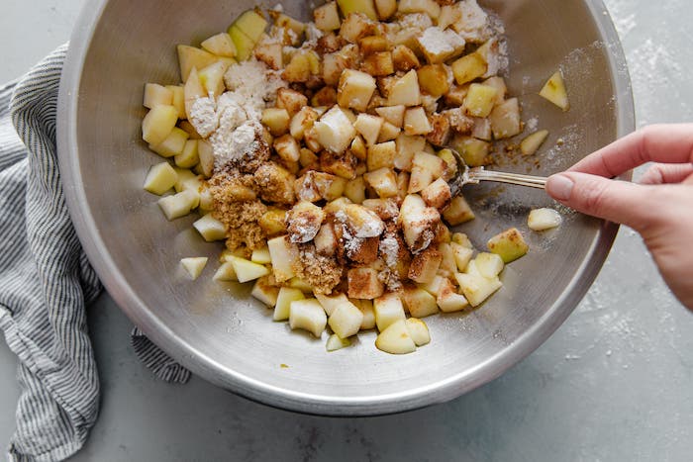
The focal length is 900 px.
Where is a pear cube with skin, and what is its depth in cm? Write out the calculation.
Pixel: (335, 130)
Endpoints: (334, 106), (337, 153)
Apparent size = √((337 - 334)² + (153 - 106)²) = 47 px
Actual size ≈ 2.7 cm
Distance = focal length × actual size / apparent size = 900 × 2.7 / 47 = 51.7 cm
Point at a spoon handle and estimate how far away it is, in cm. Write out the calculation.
Pixel: (506, 178)
Endpoints: (469, 173), (545, 182)
Apparent size = √((545 - 469)² + (182 - 173)²) = 77 px
Actual size ≈ 4.3 cm
Distance = focal length × actual size / apparent size = 900 × 4.3 / 77 = 50.3 cm
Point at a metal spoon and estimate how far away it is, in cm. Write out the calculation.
Pixel: (488, 176)
Endpoints: (455, 174), (545, 182)
Apparent size = √((545 - 455)² + (182 - 174)²) = 90 px
Actual size ≈ 5.2 cm
Distance = focal length × actual size / apparent size = 900 × 5.2 / 90 = 52.0 cm
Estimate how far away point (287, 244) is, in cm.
49.9
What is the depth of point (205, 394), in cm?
53.6
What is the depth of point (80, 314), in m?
0.526
